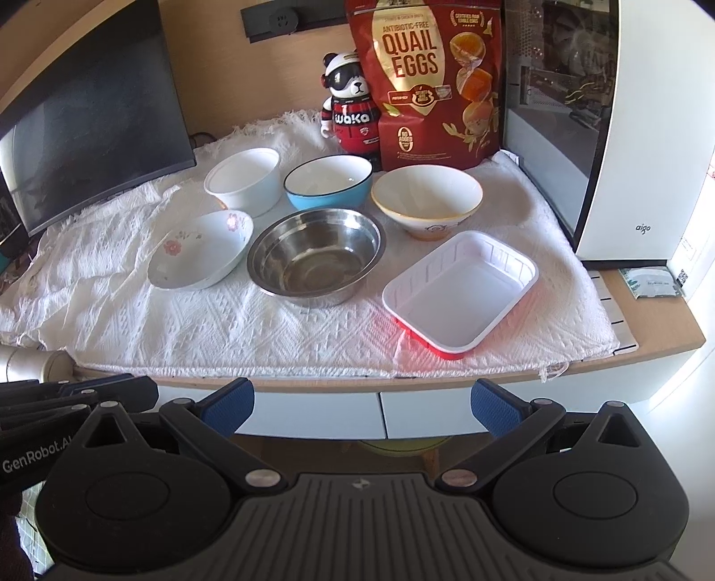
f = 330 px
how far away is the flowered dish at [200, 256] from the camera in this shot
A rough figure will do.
0.50 meters.
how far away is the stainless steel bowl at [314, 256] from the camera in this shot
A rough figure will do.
0.45 meters.
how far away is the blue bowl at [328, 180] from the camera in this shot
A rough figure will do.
0.53 meters.
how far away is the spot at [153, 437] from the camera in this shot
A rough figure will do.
0.07 meters.
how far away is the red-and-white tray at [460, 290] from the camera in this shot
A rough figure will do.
0.38 meters.
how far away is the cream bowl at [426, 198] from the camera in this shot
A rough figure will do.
0.47 meters.
